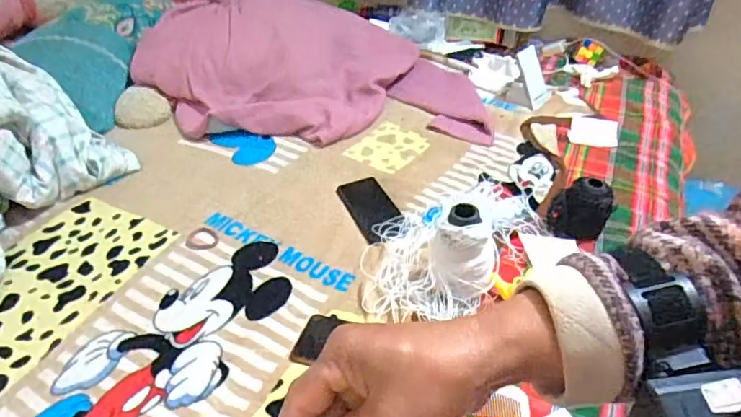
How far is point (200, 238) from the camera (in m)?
0.842
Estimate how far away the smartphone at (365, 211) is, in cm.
92.5
